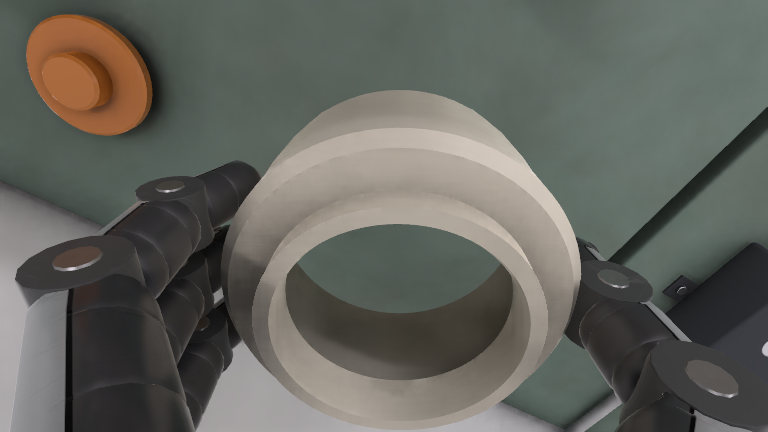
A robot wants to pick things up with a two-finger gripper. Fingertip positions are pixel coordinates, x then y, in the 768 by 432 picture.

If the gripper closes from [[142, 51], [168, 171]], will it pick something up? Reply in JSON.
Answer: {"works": false, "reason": "finger_hits_object"}

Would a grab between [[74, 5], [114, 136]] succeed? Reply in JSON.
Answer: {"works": true}

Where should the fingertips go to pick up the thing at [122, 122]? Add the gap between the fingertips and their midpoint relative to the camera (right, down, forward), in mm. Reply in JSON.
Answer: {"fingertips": [[66, 6], [131, 135]], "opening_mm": 90, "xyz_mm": [-204, -101, 282]}

